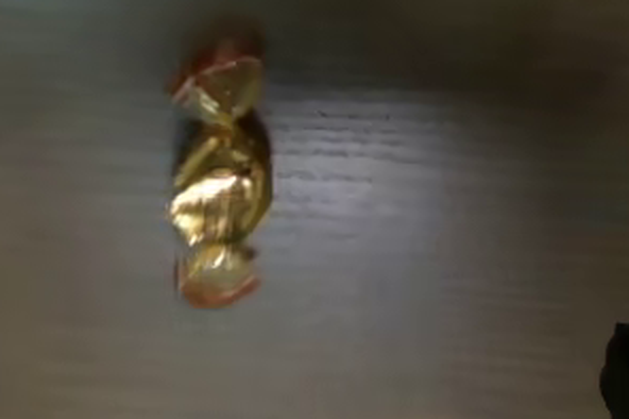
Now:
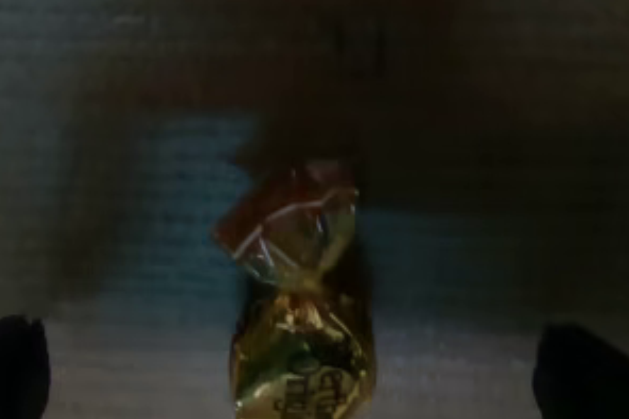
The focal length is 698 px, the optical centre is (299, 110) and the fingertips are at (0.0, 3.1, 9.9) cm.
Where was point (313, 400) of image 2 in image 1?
[226, 203]
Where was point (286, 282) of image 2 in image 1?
[209, 119]
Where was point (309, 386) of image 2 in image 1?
[223, 191]
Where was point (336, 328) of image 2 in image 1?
[242, 154]
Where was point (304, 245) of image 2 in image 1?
[222, 95]
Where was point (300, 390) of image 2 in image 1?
[217, 195]
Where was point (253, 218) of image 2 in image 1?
[189, 74]
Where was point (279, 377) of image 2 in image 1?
[204, 182]
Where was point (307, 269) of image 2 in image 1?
[224, 112]
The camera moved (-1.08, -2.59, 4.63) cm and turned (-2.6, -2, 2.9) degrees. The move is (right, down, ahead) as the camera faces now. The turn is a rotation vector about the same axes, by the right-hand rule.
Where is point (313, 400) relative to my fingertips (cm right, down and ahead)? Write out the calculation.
In image 1: (226, 203)
Lens distortion: small
With the camera's turn undone = (226, 203) rotated by (2.6, 2, -2.9) degrees = (255, 174)
Disparity in y = 174 - 400 = -226 px
Pixels from centre = 174 - 110 = 64 px
Depth = (focal length × move down - pixels from centre × move ahead) / disparity = (698 × (-2.59) - 64 × 4.63) / (-226) = (-1807.82 - 296.32) / (-226) = -2104.14 / (-226) = 9.3 cm
Right of the camera = (x - centre x) × depth / focal length = (313 - 299) × 9.3 / 698 = 0.2 cm
Down from the camera = (y - centre y) × depth / focal length = (400 - 110) × 9.3 / 698 = 3.9 cm
Offset = (right, down, depth) - fingertips = (0.2, 3.9, 9.3) - (0.0, 3.1, 9.9) = (0.2, 0.8, -0.6) cm
Between the fingers? yes
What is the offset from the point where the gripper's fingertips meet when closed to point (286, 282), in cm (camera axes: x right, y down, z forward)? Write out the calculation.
In image 1: (209, 119)
Lens distortion: small
With the camera's turn undone = (209, 119) rotated by (2.6, 2, -2.9) degrees = (233, 91)
Disparity in y = 91 - 282 = -191 px
Pixels from centre = 91 - 110 = -19 px
Depth = (focal length × move down - pixels from centre × move ahead) / disparity = (698 × (-2.59) - (-19) × 4.63) / (-191) = (-1807.82 - (-87.97)) / (-191) = -1719.85 / (-191) = 9.0 cm
Right of the camera = (x - centre x) × depth / focal length = (286 - 299) × 9.0 / 698 = -0.2 cm
Down from the camera = (y - centre y) × depth / focal length = (282 - 110) × 9.0 / 698 = 2.2 cm
Offset = (right, down, depth) - fingertips = (-0.2, 2.2, 9.0) - (0.0, 3.1, 9.9) = (-0.2, -0.9, -0.9) cm
Between the fingers? maybe
